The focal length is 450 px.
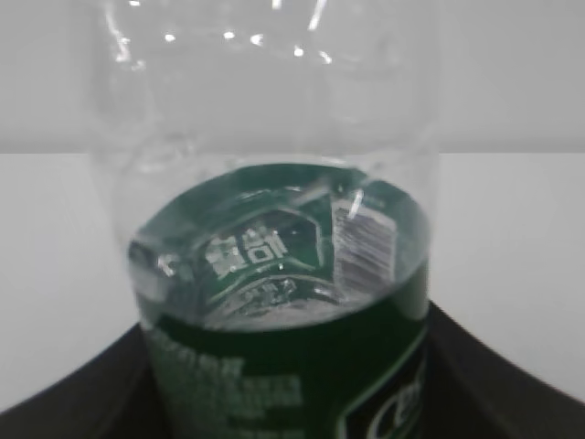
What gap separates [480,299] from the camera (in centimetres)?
21.1

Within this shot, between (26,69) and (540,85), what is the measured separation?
36.4 cm

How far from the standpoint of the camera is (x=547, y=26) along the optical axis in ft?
0.917

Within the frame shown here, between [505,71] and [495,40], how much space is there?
2.3 centimetres

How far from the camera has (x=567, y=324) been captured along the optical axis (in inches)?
7.77

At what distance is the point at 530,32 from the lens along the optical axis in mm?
281

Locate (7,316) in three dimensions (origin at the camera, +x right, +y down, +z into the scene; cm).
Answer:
(-13.9, 5.5, 22.0)

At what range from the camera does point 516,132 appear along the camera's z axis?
32.0cm

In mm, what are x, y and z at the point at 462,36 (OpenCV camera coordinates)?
(108, -107, 291)

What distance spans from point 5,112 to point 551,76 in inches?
15.88

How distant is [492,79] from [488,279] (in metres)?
0.149

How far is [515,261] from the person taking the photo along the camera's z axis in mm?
229

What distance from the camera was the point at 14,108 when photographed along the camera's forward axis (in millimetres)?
355

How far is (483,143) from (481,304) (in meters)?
0.157

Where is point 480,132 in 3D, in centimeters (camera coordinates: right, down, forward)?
(13.3, -5.1, 32.3)

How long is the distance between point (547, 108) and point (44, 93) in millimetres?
366

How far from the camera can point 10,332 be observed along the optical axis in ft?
0.696

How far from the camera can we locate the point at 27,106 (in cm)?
35.3
